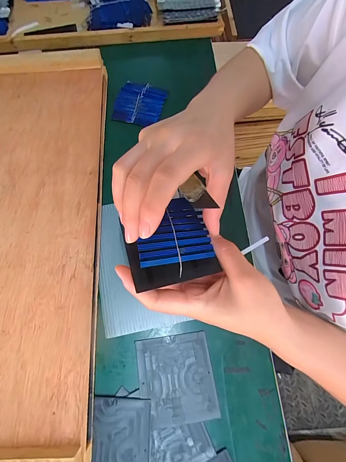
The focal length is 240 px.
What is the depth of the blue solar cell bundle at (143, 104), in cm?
37.8
